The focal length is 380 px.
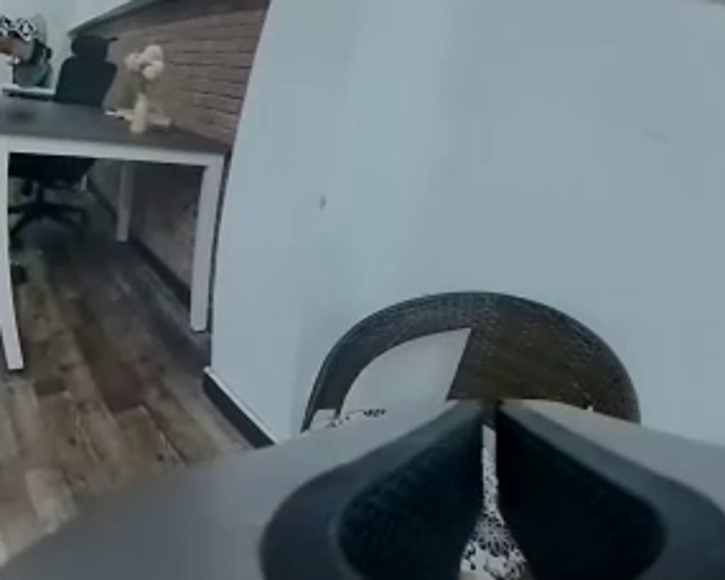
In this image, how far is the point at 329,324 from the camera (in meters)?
0.974

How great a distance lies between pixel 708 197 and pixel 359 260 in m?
0.764

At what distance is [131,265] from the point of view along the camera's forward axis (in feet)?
6.841

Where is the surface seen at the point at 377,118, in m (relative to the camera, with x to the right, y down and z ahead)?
(0.020, -0.376, 0.803)

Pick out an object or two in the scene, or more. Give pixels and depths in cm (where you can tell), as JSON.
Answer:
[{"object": "cushion", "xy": [484, 566]}, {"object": "chair", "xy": [471, 331], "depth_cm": 77.2}]

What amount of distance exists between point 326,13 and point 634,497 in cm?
95.5

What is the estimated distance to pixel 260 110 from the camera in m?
0.939

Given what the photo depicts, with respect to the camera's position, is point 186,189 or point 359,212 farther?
point 186,189

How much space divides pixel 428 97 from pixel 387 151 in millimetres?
158

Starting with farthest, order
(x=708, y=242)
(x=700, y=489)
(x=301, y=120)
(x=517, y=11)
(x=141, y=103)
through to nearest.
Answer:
(x=141, y=103) > (x=301, y=120) > (x=517, y=11) > (x=708, y=242) > (x=700, y=489)

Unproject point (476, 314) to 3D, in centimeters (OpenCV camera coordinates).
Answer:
(22.7, 5.4, 76.3)

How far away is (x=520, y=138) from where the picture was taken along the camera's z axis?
0.675 m

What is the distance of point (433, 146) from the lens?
0.812m

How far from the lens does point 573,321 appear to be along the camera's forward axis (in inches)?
25.34

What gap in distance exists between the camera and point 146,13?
6.797 feet

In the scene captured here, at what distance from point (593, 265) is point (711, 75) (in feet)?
1.381

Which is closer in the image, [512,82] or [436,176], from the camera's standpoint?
[512,82]

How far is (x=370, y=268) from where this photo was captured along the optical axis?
3.239 ft
